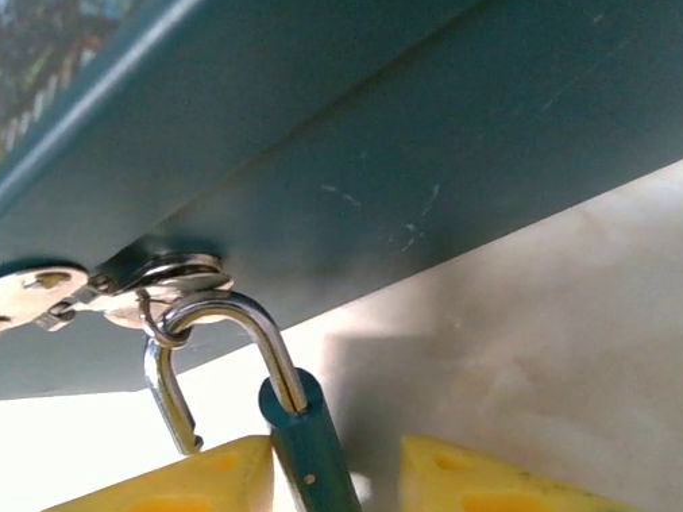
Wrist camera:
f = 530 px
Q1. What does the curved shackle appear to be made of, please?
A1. It appears to be made of shiny metal.

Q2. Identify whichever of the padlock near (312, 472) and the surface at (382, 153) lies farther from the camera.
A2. The padlock near (312, 472).

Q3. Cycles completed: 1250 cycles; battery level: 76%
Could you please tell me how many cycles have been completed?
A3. 1250 cycles

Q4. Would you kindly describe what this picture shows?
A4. An open padlock hangs from a metal latch on a dark blue-green case, with two yellow gripper fingers at the bottom edge of the view.

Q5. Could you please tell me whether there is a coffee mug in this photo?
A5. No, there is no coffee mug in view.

